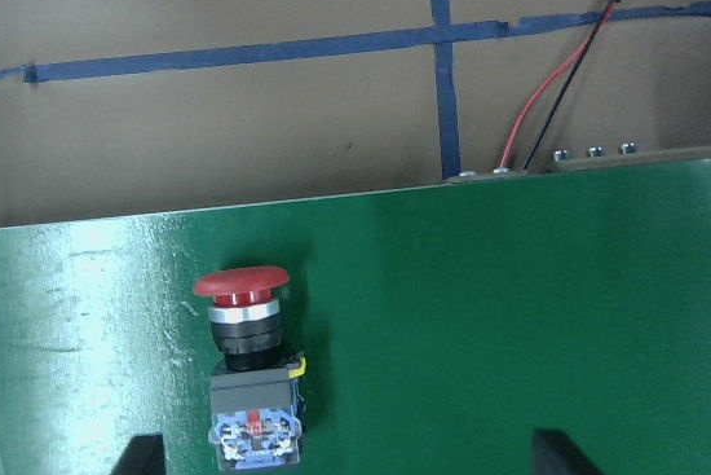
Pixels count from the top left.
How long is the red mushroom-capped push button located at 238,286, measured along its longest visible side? 39 mm.
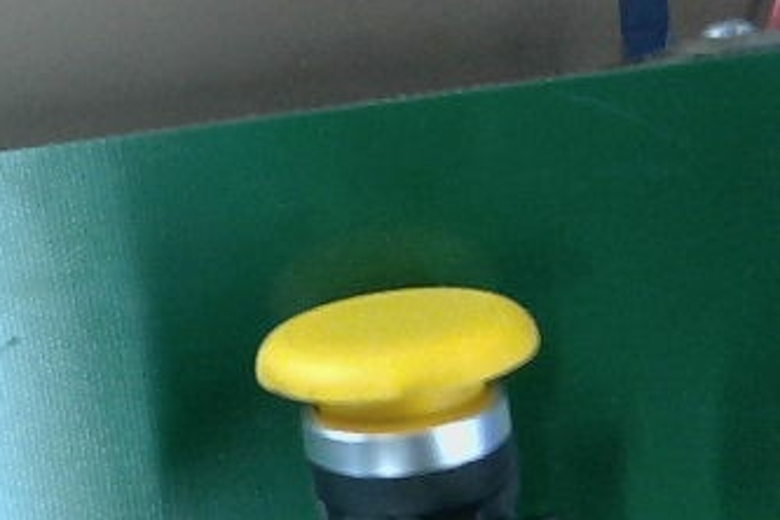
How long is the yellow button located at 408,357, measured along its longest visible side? 42 mm.
